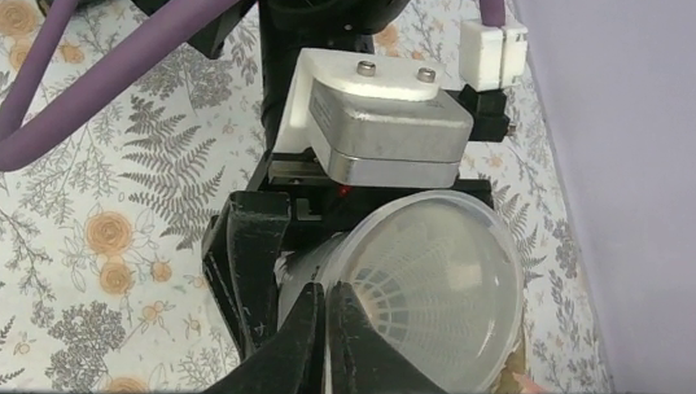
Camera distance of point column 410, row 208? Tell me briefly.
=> The scene depth at point column 410, row 208 is 6.4 in.
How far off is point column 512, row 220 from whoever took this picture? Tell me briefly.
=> Point column 512, row 220 sits 28.7 in from the camera.
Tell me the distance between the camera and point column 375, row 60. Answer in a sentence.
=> The range from the camera to point column 375, row 60 is 7.0 in.
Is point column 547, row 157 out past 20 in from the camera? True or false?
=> true
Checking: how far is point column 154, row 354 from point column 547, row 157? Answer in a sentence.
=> A straight line from point column 154, row 354 to point column 547, row 157 would be 22.8 in long.
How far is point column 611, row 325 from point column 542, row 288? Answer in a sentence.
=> The actual distance between point column 611, row 325 and point column 542, row 288 is close to 4.9 in.
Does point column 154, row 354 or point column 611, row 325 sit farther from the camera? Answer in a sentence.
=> Of point column 154, row 354 and point column 611, row 325, the camera is farther from point column 611, row 325.
